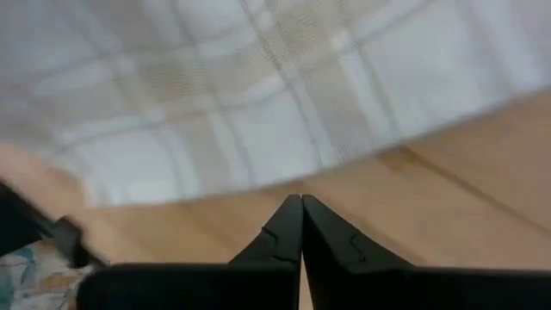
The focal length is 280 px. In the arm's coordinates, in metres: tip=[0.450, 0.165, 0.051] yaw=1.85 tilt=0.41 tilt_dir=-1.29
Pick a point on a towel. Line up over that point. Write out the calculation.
Towel: pixel (258, 95)
Where the gripper would land: (332, 159)
Offset right in the picture ≈ -0.044 m
Offset up in the picture ≈ 0.032 m
Picture right, in the arm's axes = (cos(yaw), sin(yaw)) = (cos(1.85), sin(1.85)) = (-0.276, 0.961)
Picture up, in the arm's axes = (-sin(yaw), cos(yaw)) = (-0.961, -0.276)
Move = offset right * picture right + offset up * picture up = -0.044 * (-0.276, 0.961) + 0.032 * (-0.961, -0.276) = (-0.019, -0.051) m
New position = tip + move = (0.450, 0.165) + (-0.019, -0.051) = (0.431, 0.114) m
Distance to move = sqrt((-0.019)^2 + (-0.051)^2) = 0.054 m
Lined up before the move (within 0.02 m)? 0.054 >= 0.02, so no
